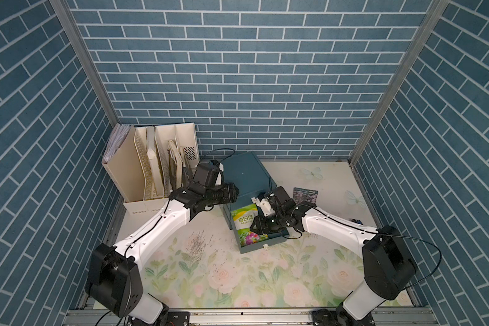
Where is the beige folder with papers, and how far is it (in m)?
(122, 156), 0.847 m
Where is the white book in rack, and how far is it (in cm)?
(152, 152), 88.9 cm
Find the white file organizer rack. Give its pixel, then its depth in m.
(171, 153), 0.971 m
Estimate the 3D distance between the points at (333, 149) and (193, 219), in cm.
93.1
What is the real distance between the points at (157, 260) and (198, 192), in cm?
42.9
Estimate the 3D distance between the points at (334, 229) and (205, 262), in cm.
53.1
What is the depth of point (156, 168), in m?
0.94
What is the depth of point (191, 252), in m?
0.92
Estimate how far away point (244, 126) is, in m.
1.11
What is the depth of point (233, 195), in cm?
74.4
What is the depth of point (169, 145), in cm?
100.0
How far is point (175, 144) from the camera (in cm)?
97.7
